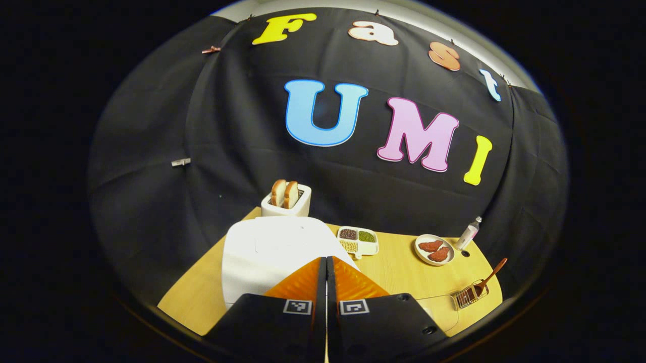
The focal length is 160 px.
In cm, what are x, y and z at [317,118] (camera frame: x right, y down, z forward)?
(-2.3, -28.8, 57.8)

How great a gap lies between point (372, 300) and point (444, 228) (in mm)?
881

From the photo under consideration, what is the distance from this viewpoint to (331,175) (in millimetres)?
646

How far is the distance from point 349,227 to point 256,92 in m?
0.76

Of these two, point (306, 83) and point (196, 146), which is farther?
point (196, 146)

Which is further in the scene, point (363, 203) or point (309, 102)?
point (363, 203)

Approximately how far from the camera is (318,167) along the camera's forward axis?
25.22 inches

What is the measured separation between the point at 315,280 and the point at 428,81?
81.6 cm

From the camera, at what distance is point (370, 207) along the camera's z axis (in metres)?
0.68

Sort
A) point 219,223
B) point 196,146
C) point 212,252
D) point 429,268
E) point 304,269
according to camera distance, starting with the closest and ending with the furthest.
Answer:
point 304,269, point 212,252, point 429,268, point 196,146, point 219,223

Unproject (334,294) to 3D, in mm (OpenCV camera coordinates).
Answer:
(7, 81, 81)

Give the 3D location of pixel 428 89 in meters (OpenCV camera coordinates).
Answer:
(0.447, -0.457, 0.457)

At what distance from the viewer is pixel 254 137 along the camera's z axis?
2.010 feet

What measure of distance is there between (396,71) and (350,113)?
312mm

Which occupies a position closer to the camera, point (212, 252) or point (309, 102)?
point (212, 252)

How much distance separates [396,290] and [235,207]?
0.80m

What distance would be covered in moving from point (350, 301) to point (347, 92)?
2.208 feet

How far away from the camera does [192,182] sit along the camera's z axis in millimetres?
631

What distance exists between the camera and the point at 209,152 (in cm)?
62.0

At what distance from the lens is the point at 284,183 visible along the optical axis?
53.3cm

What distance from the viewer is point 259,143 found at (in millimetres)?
622

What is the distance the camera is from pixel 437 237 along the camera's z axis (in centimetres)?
56.1

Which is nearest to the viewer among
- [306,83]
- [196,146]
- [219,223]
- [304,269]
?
[304,269]
